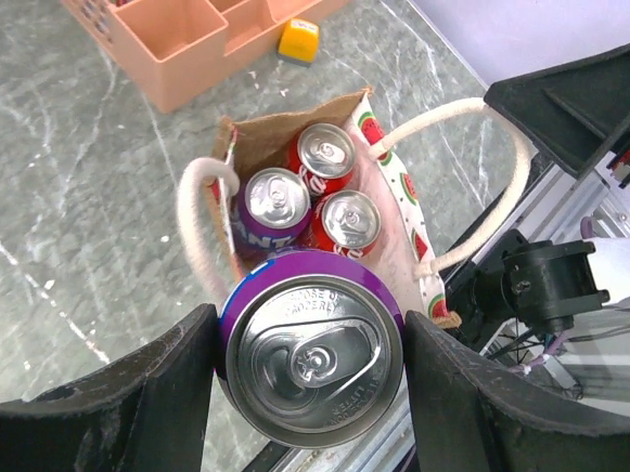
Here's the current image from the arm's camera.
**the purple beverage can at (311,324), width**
Approx. 55 mm

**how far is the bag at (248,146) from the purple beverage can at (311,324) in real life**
Approx. 269 mm

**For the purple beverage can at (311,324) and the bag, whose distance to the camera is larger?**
The bag

